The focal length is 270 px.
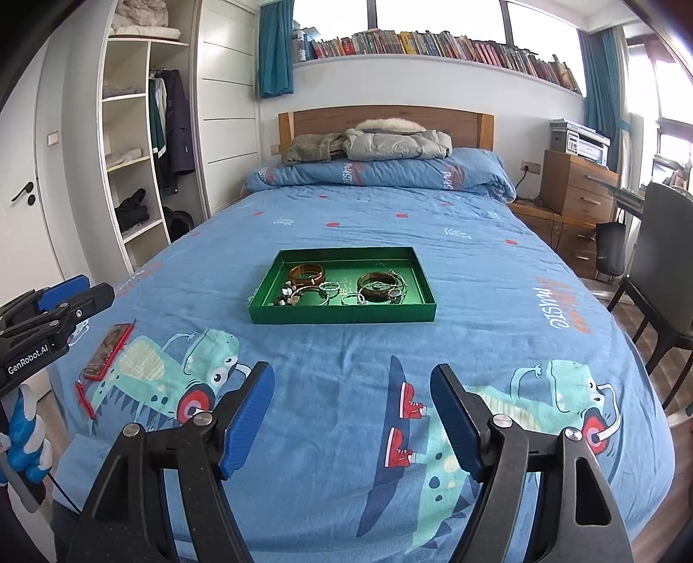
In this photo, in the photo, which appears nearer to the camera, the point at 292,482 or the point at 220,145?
the point at 292,482

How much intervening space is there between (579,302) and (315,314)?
0.570 meters

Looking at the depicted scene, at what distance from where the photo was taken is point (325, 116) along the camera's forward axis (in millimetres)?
1608

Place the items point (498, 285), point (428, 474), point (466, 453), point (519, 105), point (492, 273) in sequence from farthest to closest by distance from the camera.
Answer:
1. point (519, 105)
2. point (492, 273)
3. point (498, 285)
4. point (428, 474)
5. point (466, 453)

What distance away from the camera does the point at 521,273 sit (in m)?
0.545

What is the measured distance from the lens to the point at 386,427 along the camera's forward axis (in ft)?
0.886

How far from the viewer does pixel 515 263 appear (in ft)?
1.933

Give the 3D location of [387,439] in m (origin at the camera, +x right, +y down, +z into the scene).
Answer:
(0.038, 0.156, 0.258)

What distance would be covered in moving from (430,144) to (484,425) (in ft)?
4.977

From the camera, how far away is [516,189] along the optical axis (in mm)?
1631

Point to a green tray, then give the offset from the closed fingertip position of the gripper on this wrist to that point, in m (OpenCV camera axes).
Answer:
(341, 312), offset (-0.018, -0.010, 0.277)

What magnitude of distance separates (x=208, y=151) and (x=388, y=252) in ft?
4.825

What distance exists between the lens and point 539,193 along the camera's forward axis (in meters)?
1.579

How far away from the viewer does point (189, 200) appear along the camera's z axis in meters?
1.441

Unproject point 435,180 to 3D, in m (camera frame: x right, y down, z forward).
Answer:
(0.440, -0.613, 1.284)

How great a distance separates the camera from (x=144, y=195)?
1079 millimetres

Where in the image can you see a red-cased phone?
(108,351)

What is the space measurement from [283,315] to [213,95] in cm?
171.9

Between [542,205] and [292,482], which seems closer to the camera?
[292,482]
